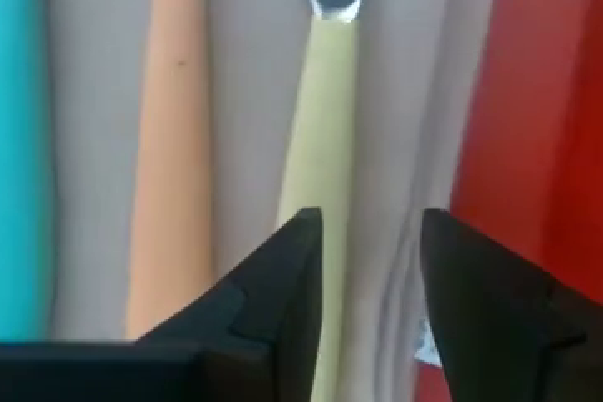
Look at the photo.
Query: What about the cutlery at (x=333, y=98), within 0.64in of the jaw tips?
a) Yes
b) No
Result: b)
